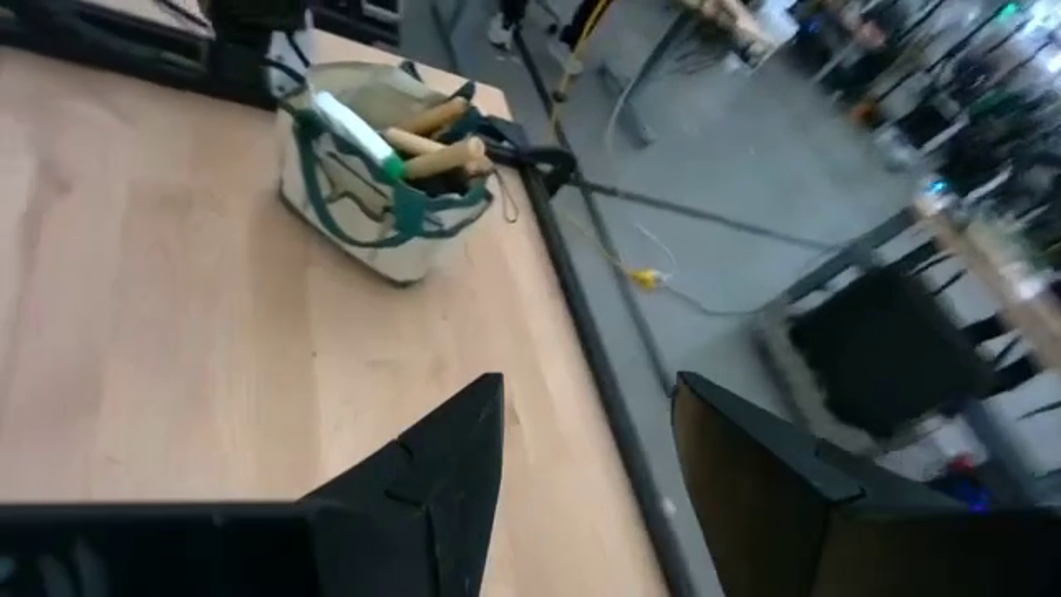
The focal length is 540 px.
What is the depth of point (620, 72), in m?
3.59
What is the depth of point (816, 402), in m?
2.27
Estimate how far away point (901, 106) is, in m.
5.13
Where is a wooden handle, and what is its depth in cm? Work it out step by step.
Location: (436, 116)
Opposite edges: (407, 130), (468, 103)
Span in the image = sqrt((468 - 407)**2 + (130 - 103)**2) = 67 px
True span ~ 6.0 cm
Depth = focal length * true span / span in the image = 540 * 6.0 / 67 = 48.4 cm
